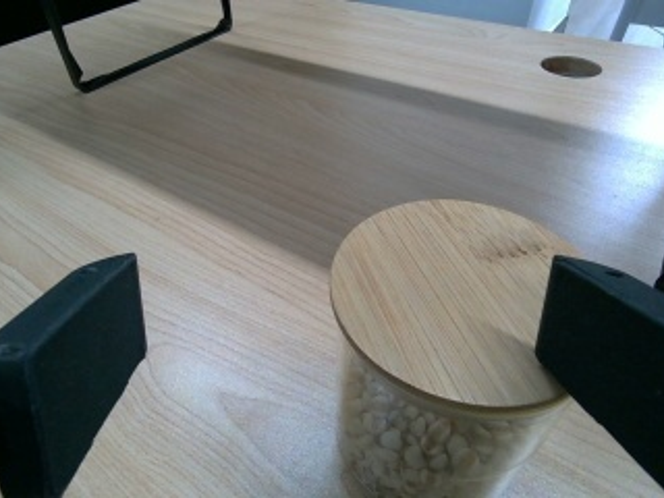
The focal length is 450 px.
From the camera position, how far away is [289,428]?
17.2cm

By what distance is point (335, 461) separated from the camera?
0.538 feet

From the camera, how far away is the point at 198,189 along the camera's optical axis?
0.28 meters

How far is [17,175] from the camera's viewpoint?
29.8 centimetres

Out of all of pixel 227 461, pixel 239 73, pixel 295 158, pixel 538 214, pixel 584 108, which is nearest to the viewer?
pixel 227 461

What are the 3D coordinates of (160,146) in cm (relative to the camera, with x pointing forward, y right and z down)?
(32.3, -12.6, -7.6)

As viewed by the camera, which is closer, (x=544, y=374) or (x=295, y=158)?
(x=544, y=374)

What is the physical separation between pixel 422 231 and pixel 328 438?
0.09 metres

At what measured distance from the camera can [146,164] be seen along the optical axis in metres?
0.30

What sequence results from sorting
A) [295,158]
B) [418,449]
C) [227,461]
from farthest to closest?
[295,158]
[227,461]
[418,449]

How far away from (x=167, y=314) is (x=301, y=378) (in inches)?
2.92

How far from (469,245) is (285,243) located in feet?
0.45

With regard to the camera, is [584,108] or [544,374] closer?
[544,374]

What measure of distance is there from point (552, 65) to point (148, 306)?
407mm

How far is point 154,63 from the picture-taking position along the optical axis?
0.44m

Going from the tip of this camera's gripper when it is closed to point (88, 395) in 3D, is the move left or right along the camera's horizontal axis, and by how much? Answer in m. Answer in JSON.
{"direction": "left", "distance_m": 0.040}

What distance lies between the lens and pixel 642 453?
0.07 metres

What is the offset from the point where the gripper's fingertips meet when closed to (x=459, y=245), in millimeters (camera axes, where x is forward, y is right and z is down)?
(15, 34, -7)

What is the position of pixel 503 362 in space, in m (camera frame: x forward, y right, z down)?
(0.101, 0.037, 0.025)

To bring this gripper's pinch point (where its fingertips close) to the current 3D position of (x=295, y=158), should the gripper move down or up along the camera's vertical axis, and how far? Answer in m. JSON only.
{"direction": "up", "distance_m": 0.068}

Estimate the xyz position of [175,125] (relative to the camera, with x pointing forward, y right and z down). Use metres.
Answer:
(0.345, -0.123, -0.097)

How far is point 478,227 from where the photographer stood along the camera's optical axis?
0.13 m

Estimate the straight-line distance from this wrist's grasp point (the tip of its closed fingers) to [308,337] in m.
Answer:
0.10

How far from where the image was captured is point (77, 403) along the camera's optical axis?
67mm

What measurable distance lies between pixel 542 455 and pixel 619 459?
26mm

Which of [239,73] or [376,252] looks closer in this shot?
[376,252]

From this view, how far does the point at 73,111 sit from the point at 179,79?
0.317ft
